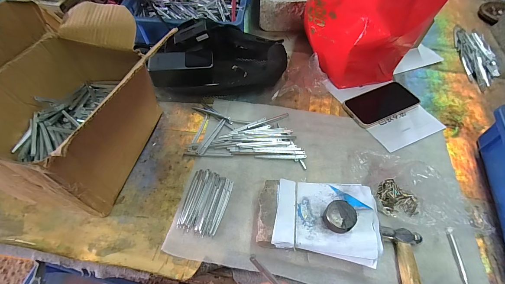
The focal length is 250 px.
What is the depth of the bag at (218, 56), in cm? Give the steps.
Opposite edges: (147, 62), (288, 62)
Physical size ≈ 30.4 cm
Size in the image = 288 - 147 = 141 px
Depth = focal length * physical size / size in the image = 250 * 30.4 / 141 = 53.9 cm
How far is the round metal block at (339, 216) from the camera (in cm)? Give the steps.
Opposite edges: (322, 216), (357, 216)
Physical size ≈ 4.6 cm
Size in the image = 357 - 322 = 35 px
Depth = focal length * physical size / size in the image = 250 * 4.6 / 35 = 32.9 cm
